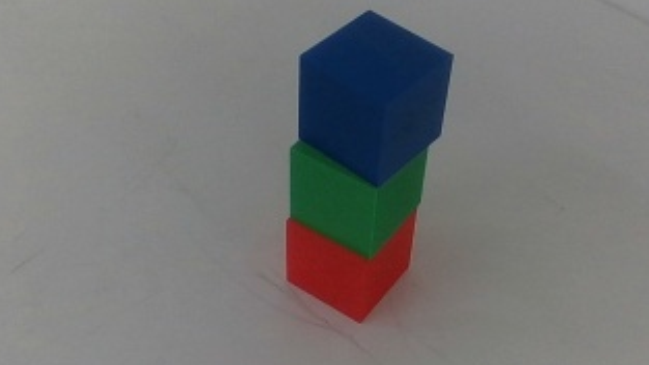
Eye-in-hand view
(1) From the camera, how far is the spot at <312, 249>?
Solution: around 49.8 cm
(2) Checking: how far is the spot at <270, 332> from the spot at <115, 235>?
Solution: around 11.5 cm
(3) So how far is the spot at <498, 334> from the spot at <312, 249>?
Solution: around 11.6 cm
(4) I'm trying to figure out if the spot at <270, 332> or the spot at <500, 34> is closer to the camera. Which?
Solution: the spot at <270, 332>
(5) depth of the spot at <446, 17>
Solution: around 72.4 cm
